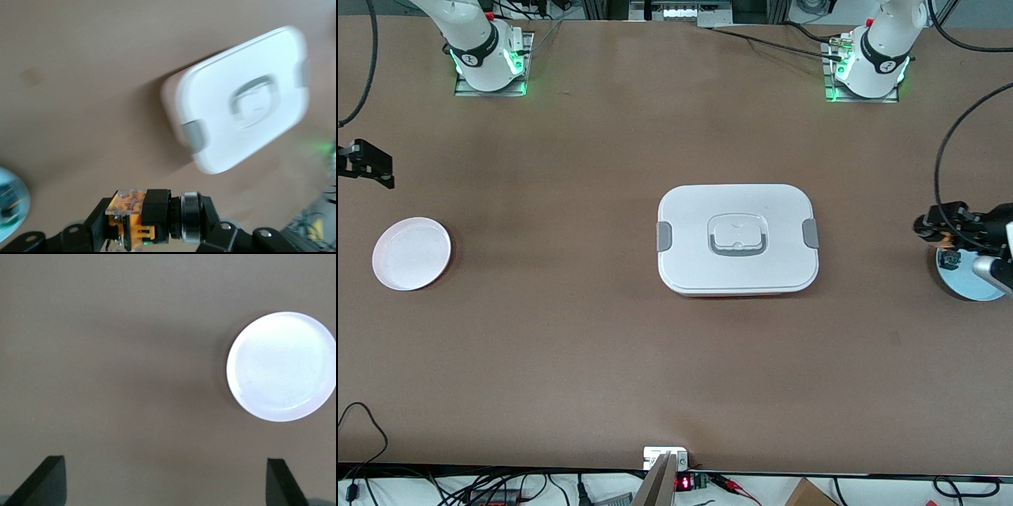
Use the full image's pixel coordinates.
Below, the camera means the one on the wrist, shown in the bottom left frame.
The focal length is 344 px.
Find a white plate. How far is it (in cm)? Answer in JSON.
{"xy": [284, 365], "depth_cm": 57.3}
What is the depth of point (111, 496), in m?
0.619
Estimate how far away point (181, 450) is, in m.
0.604
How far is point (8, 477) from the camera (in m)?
0.611
